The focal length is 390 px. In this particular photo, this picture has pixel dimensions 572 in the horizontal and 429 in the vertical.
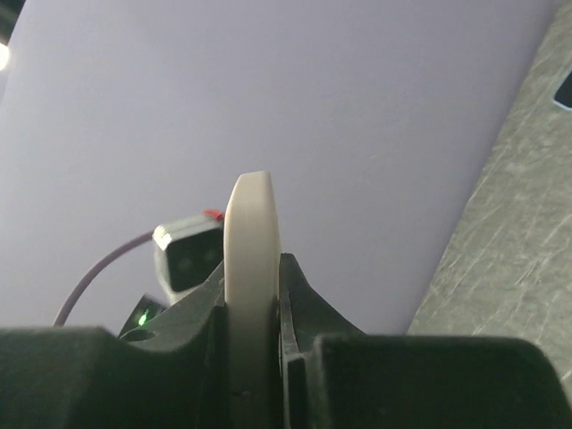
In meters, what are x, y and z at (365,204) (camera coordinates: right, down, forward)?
(0.145, -0.019, 0.719)

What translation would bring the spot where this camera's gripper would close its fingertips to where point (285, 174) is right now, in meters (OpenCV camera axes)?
(0.008, -0.091, 0.568)

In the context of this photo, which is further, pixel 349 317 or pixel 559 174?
pixel 349 317

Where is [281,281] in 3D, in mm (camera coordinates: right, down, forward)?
(-1, 19, 109)

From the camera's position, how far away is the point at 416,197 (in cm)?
71.6

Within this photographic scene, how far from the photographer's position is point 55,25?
70.0 centimetres

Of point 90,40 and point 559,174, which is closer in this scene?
point 559,174

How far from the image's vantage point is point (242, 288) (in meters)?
0.097

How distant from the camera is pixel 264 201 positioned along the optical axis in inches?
4.28

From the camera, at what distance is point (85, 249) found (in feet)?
2.431

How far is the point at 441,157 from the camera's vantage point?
70.7 centimetres

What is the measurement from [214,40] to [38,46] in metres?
0.334

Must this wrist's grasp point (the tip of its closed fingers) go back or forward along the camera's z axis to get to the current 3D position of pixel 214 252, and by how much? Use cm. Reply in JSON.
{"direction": "forward", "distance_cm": 10.7}

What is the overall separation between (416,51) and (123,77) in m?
0.535

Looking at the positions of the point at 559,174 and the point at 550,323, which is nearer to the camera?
the point at 550,323

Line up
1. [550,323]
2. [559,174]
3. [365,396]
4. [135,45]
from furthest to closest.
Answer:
[135,45] → [559,174] → [550,323] → [365,396]

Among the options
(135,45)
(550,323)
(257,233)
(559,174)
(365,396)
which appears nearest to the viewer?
(365,396)

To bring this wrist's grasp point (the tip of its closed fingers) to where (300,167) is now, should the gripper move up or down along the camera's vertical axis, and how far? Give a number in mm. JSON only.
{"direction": "up", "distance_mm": 104}

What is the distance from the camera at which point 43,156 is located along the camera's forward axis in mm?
726

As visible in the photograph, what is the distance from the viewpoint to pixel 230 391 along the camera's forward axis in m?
0.093

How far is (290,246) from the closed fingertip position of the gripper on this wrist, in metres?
0.584

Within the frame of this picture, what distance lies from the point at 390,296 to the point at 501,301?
0.264 meters

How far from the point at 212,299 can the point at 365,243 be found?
65.3cm

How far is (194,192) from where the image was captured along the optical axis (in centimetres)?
72.5

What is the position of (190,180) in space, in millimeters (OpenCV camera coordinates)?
(-179, -63, 723)

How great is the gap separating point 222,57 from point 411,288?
55.0 centimetres

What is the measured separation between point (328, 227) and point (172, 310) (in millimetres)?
645
